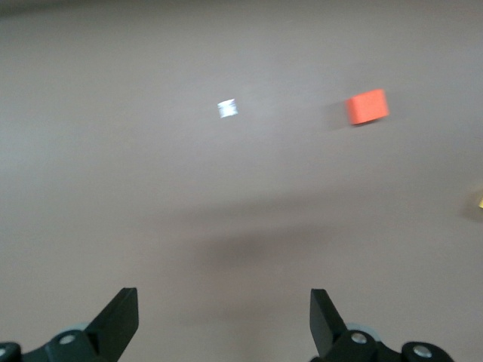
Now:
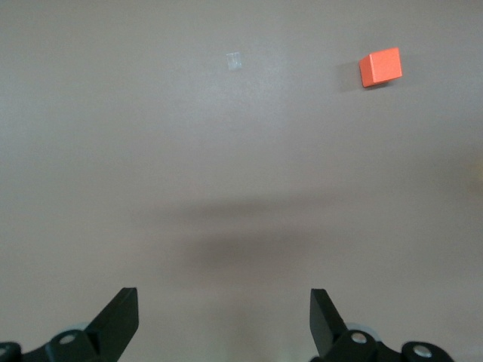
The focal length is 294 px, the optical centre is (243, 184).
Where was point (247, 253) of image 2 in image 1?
[248, 285]
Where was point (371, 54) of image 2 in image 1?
[357, 95]
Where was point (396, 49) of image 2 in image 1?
[380, 90]
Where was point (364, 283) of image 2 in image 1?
[364, 310]
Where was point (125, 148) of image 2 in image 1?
[130, 190]
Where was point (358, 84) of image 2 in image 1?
[347, 122]
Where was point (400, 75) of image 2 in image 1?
[386, 114]
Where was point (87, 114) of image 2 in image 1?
[94, 161]
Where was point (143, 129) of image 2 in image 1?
[147, 172]
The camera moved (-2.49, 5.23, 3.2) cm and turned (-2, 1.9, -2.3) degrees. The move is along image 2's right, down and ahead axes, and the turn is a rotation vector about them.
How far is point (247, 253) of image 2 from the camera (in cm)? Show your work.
Match in image 1: (248, 285)
Lens distortion: small
Corrected for the turn = (248, 285) rotated by (2, -1.9, 2.3) degrees = (234, 274)
Parallax in y = 274 − 253 = 21 px
Pixels from centre = 274 − 184 = 90 px
Depth = (focal length × move down − pixels from centre × move ahead) / parallax = (294 × 5.23 − 90 × 3.2) / 21 = (1537.62 − 288) / 21 = 1249.62 / 21 = 59.5 cm
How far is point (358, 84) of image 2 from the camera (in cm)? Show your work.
Match in image 1: (347, 122)
Lens distortion: small
Corrected for the turn = (347, 122) rotated by (2, -1.9, 2.3) degrees = (339, 116)
Parallax in y = 116 − 84 = 32 px
Pixels from centre = 116 − 184 = -68 px
Depth = (focal length × move down − pixels from centre × move ahead) / parallax = (294 × 5.23 − (-68) × 3.2) / 32 = (1537.62 − (-217.6)) / 32 = 1755.22 / 32 = 54.9 cm
